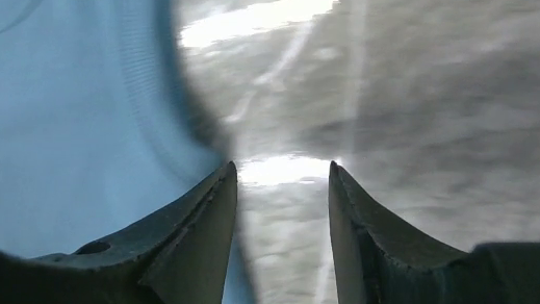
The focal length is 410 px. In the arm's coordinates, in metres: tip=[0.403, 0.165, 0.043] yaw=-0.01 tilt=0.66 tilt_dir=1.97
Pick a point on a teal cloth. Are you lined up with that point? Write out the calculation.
Teal cloth: at (75, 144)
Going straight down, the gripper lands at: (304, 148)
Error right in the picture: about -0.125 m
Error up in the picture: about -0.009 m
Picture right, in the arm's axes = (cos(yaw), sin(yaw)) = (cos(-0.01), sin(-0.01)) = (1.000, -0.010)
Picture up, in the arm's axes = (-sin(yaw), cos(yaw)) = (0.010, 1.000)
Move = error right * picture right + error up * picture up = -0.125 * (1.000, -0.010) + (-0.009) * (0.010, 1.000) = (-0.125, -0.008) m
Goal = tip + move = (0.403, 0.165) + (-0.125, -0.008) = (0.278, 0.157) m
Distance to move = sqrt((-0.125)^2 + (-0.008)^2) = 0.125 m
Lined up (within 0.02 m)? 0.125 >= 0.02, so no
